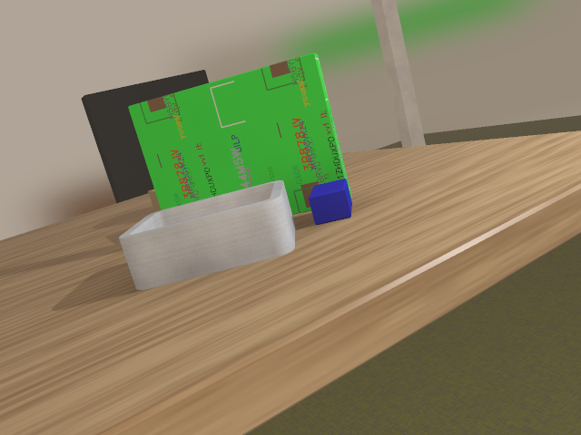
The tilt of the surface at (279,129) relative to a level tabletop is 90°.
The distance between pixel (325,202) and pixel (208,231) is 4 inches.
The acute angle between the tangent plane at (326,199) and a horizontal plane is 89°.
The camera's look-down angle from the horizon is 12°.
